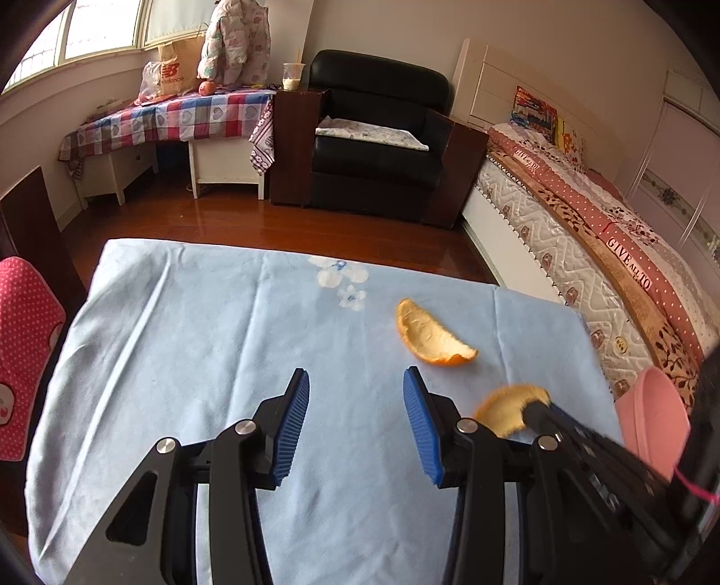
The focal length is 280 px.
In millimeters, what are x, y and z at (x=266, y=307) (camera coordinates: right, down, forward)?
(-69, 1, 202)

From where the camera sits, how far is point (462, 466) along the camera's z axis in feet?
0.21

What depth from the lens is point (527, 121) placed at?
4.024 ft

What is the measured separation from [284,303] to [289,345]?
0.04 meters

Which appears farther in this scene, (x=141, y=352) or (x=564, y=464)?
(x=141, y=352)

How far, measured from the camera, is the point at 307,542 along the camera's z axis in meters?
0.11

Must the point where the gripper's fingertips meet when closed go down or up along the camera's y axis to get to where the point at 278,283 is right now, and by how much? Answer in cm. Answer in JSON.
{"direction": "up", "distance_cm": 5.2}

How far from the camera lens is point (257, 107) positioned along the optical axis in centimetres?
86.8

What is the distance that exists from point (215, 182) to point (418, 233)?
1042 millimetres

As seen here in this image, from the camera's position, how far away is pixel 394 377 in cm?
18.8

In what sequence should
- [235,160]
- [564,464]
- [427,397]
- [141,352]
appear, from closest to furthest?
[564,464] → [427,397] → [141,352] → [235,160]

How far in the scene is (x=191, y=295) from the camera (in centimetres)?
19.2

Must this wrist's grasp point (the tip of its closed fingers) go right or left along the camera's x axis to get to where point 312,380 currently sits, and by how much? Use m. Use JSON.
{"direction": "left", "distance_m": 0.030}

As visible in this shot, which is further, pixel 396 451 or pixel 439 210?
pixel 439 210

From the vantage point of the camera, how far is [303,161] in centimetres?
104.2

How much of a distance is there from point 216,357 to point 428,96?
1722 millimetres

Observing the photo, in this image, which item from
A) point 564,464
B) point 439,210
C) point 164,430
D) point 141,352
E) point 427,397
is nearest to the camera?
point 564,464

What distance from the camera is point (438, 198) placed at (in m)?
1.20

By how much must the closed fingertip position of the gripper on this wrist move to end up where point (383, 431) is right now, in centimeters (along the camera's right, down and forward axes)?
(1.6, 4.4, 3.1)

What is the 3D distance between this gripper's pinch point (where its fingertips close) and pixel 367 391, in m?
0.05

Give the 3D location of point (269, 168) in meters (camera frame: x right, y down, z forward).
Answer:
(-0.402, -0.622, 1.108)

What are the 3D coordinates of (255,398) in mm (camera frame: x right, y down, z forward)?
(-64, 58, 159)

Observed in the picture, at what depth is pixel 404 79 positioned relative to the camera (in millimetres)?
1173

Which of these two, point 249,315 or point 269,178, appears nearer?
point 249,315

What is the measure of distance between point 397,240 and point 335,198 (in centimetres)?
33.3

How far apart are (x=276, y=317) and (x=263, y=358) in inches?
1.37

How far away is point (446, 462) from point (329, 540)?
0.10 m
